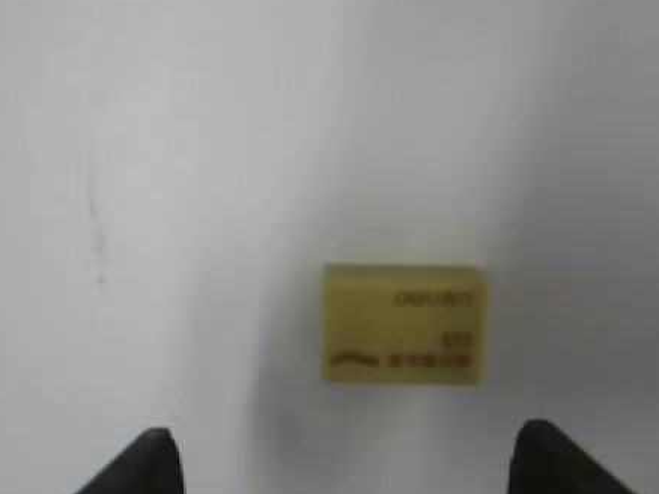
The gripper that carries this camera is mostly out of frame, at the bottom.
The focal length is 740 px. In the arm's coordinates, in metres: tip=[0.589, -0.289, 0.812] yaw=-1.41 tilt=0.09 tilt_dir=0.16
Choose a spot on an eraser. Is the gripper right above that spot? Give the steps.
Eraser: at (403, 324)
Where the gripper would land: (348, 399)
Error right in the image ≈ 0.010 m
Error up in the image ≈ 0.020 m
Image right, in the arm's axes = (cos(yaw), sin(yaw)) = (cos(-1.41), sin(-1.41)) = (0.160, -0.987)
Image up, in the arm's axes = (-sin(yaw), cos(yaw)) = (0.987, 0.160)
Move = error right * image right + error up * image up = 0.010 * (0.160, -0.987) + 0.020 * (0.987, 0.160) = (0.021, -0.007) m
New position = tip + move = (0.589, -0.289) + (0.021, -0.007) = (0.610, -0.296) m
Length of the move = sqrt(0.021^2 + (-0.007)^2) = 0.022 m
Lined up (within 0.02 m)? 0.022 >= 0.02, so no
